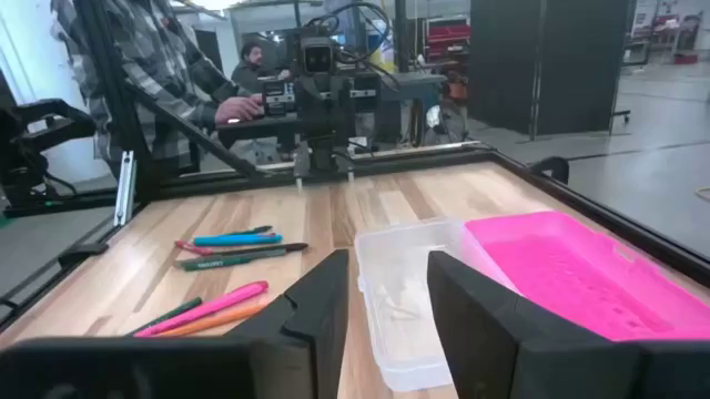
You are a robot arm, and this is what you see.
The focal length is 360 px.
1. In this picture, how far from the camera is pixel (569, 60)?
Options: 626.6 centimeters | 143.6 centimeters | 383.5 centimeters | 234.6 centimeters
383.5 centimeters
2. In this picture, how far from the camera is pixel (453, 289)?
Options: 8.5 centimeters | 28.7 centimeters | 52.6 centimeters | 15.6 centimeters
8.5 centimeters
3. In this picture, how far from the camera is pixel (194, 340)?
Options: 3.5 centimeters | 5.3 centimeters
3.5 centimeters
